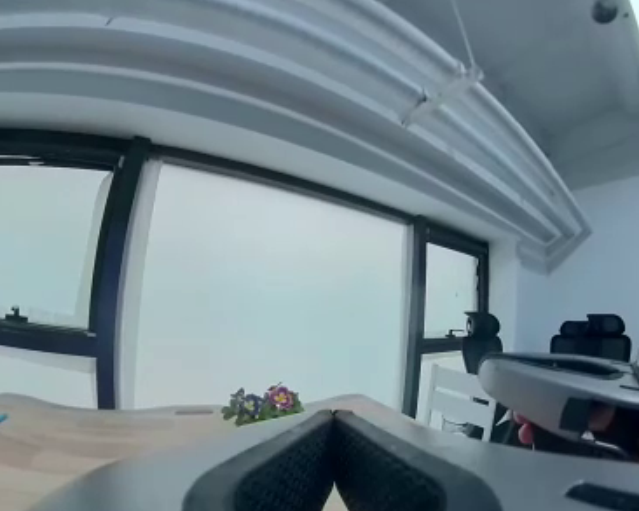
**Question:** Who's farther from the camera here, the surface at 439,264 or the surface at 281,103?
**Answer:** the surface at 439,264

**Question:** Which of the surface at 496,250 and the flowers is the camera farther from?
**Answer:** the surface at 496,250

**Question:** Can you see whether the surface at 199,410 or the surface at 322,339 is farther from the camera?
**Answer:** the surface at 322,339

